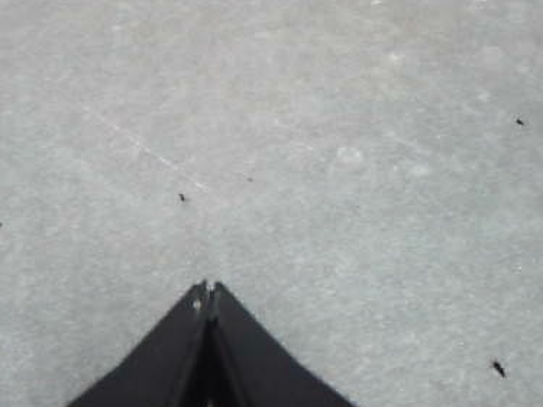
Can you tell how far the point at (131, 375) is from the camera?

roughly 0.092 m

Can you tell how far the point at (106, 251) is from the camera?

roughly 0.238 m

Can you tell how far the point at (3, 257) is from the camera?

roughly 0.235 m

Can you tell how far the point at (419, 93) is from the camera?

roughly 0.305 m

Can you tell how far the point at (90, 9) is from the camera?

roughly 0.362 m

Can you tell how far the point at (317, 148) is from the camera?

roughly 0.279 m

